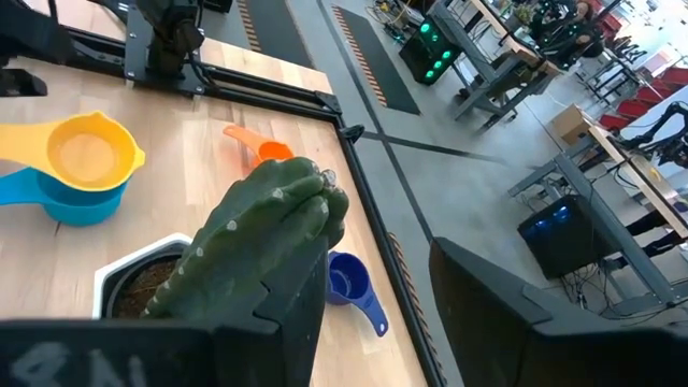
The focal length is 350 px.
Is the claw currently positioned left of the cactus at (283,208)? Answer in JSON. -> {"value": false}
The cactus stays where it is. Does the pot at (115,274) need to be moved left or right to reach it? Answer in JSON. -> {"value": "right"}
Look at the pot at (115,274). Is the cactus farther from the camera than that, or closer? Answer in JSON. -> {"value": "closer"}
